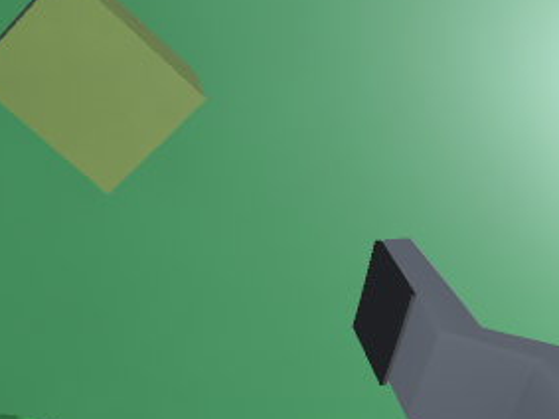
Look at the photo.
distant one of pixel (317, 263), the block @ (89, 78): Pixel (317, 263)
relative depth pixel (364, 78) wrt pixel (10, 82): 6.2 cm
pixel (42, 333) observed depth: 29.5 cm
